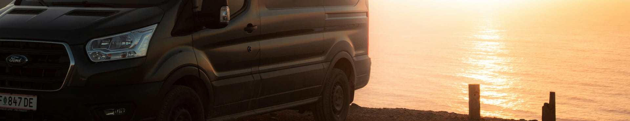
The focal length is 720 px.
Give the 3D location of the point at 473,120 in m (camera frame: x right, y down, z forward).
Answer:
(2.24, 0.86, 10.16)

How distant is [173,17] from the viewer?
509 cm

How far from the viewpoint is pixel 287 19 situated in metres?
6.57

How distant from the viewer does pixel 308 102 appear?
730 centimetres

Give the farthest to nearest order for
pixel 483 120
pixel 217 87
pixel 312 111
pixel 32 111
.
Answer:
pixel 483 120 > pixel 312 111 > pixel 217 87 > pixel 32 111

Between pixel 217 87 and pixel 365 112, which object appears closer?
pixel 217 87

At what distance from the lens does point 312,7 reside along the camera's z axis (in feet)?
23.4

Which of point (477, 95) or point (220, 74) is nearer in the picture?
point (220, 74)

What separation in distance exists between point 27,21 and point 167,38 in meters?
0.94

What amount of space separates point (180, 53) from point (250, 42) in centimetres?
98

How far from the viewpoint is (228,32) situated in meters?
5.66

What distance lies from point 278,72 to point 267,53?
29cm

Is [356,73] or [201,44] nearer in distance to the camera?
[201,44]

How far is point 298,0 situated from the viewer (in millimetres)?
6875

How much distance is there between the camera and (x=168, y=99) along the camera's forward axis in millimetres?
5039

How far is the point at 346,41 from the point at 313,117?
48.1 inches

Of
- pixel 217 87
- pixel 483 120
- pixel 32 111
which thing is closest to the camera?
pixel 32 111

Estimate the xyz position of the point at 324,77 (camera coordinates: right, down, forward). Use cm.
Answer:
(10, 17, 752)

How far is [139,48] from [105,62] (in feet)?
0.79

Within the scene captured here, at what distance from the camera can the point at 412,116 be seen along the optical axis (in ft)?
33.6

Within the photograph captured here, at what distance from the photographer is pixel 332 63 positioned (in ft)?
25.0

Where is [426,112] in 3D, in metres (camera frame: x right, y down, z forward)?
(1.67, 0.79, 10.77)

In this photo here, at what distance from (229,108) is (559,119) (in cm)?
7576
